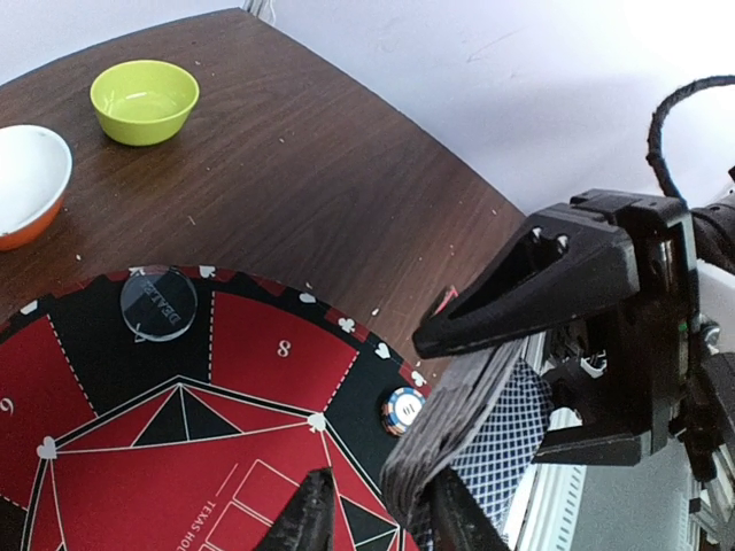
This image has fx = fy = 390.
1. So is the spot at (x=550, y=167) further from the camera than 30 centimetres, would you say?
Yep.
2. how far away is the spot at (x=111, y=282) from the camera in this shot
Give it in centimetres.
25.4 centimetres.
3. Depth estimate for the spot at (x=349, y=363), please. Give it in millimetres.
326 millimetres.
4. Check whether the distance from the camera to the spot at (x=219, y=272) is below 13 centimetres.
Nope.
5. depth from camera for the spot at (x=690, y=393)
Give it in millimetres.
112 millimetres.
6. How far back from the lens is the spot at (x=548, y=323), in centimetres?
11.3 centimetres.
